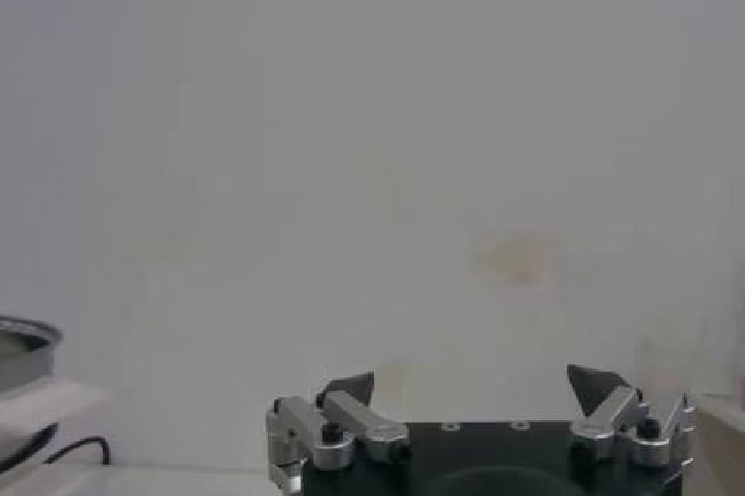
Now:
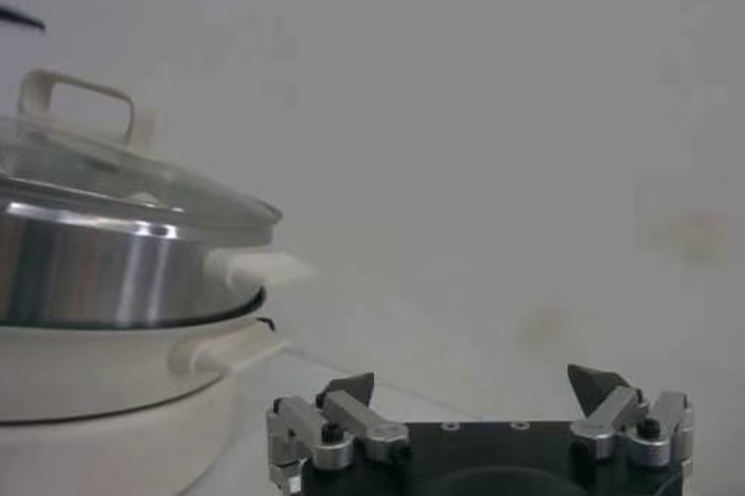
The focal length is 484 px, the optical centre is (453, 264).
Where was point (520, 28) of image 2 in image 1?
[313, 94]
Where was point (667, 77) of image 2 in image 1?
[457, 123]
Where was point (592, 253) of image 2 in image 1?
[426, 294]
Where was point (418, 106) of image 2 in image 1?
[227, 182]
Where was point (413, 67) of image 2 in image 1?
[214, 144]
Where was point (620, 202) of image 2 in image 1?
[441, 242]
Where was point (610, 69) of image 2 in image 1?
[405, 122]
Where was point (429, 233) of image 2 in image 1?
[264, 306]
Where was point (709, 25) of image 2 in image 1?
[482, 74]
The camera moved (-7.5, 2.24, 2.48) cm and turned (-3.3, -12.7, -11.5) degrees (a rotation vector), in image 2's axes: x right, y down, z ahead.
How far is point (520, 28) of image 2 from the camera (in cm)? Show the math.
Same point in image 1: (313, 94)
Lens distortion: small
With the camera's turn undone = (313, 94) rotated by (3.3, 12.7, 11.5) degrees = (460, 54)
Shift in x = 460 − 520 = -60 px
Pixels from centre = 460 − 453 = 7 px
Depth = (focal length × move right − pixels from centre × move ahead) / shift = (484 × (-7.5) − 7 × 2.48) / (-60) = (-3630 − 17.36) / (-60) = -3647.36 / (-60) = 60.8 cm
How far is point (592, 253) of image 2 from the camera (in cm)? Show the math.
Same point in image 1: (426, 294)
Lens distortion: small
With the camera's turn undone = (426, 294) rotated by (3.3, 12.7, 11.5) degrees = (531, 271)
Shift in x = 531 − 592 = -61 px
Pixels from centre = 531 − 453 = 78 px
Depth = (focal length × move right − pixels from centre × move ahead) / shift = (484 × (-7.5) − 78 × 2.48) / (-61) = (-3630 − 193.44) / (-61) = -3823.44 / (-61) = 62.7 cm
